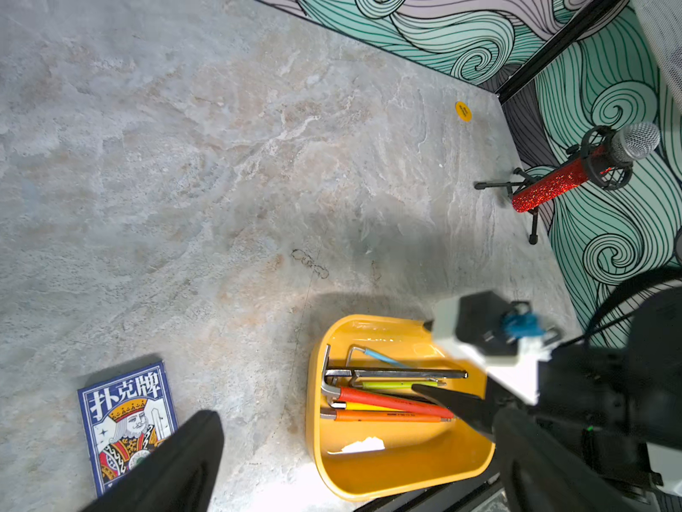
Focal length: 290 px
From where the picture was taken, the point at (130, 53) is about 37.4 centimeters away.
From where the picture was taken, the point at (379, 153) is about 50.6 centimeters away.
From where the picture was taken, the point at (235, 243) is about 35.5 centimeters away.
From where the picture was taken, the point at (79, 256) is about 29.0 centimeters away.
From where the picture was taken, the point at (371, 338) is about 38.0 centimeters away.
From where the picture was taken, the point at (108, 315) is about 28.4 centimeters away.
